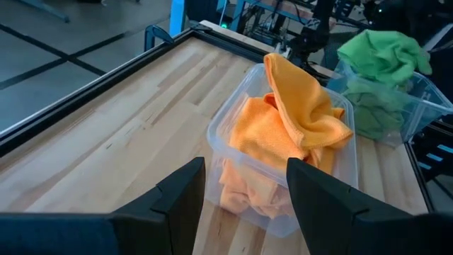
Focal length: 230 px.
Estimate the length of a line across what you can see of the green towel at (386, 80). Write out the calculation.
True span ≈ 25.0 cm
Edge pixels: (380, 31), (394, 130)
Span in the image = sqrt((394 - 380)^2 + (130 - 31)^2) = 100 px
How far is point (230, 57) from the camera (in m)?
0.75
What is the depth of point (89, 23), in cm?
244.6
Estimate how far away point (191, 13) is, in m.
2.93
